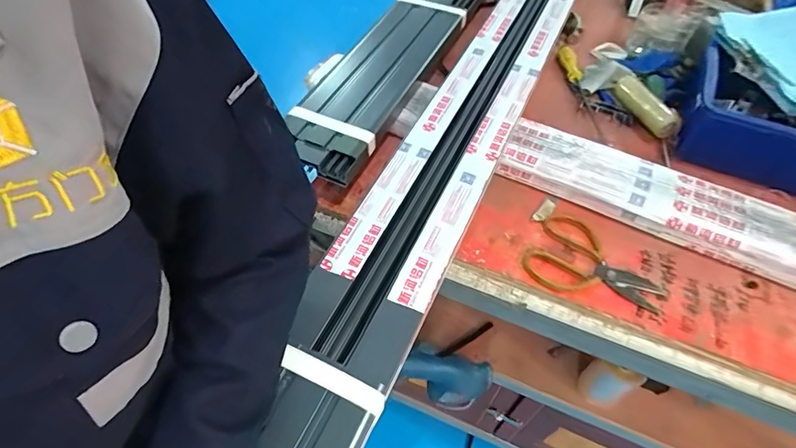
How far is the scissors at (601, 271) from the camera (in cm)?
59.3
